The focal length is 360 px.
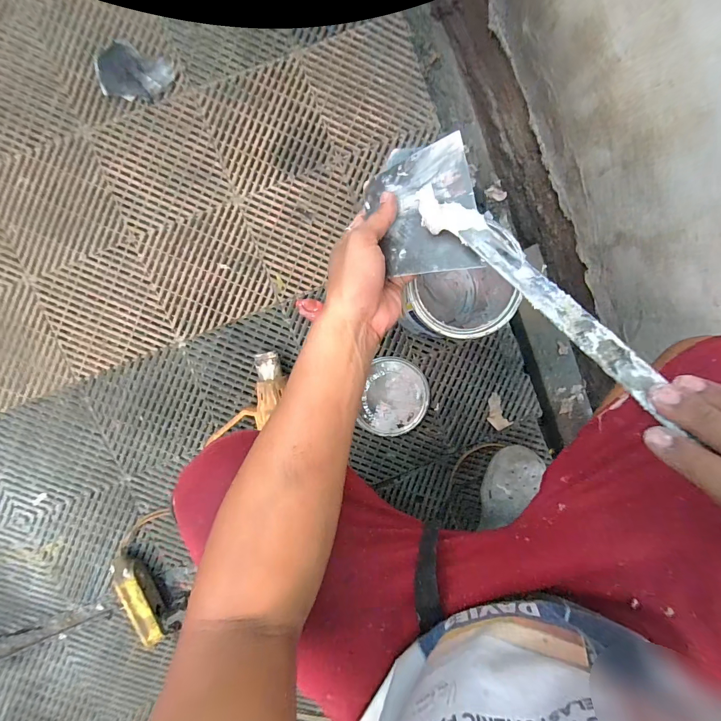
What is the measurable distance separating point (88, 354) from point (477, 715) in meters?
0.77

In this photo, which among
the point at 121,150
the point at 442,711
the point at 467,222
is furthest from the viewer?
the point at 121,150

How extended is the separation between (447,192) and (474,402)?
486 mm

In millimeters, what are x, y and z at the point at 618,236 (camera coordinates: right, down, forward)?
(435, -209, 600)

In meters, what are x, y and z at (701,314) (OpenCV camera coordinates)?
(0.495, -0.067, 0.517)

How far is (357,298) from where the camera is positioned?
0.971 ft

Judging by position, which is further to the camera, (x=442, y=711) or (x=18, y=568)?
(x=18, y=568)

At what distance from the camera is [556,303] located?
0.26m

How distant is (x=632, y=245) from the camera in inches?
22.81

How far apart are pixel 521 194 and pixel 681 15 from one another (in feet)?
1.45

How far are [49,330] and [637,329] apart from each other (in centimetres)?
106.9

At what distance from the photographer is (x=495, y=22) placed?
661mm

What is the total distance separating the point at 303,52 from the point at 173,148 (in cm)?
28.8

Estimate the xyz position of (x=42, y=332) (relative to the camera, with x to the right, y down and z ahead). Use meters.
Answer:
(-0.585, -0.052, 0.656)

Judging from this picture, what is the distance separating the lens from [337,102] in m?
0.65

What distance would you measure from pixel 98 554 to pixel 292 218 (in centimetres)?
74.6

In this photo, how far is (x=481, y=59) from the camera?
0.78m

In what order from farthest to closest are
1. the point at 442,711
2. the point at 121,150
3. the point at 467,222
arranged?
the point at 121,150, the point at 467,222, the point at 442,711

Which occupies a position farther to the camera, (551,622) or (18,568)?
(18,568)

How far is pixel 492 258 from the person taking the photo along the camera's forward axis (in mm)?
278

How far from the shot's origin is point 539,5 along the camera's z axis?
1.860 feet

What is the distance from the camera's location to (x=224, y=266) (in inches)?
26.20
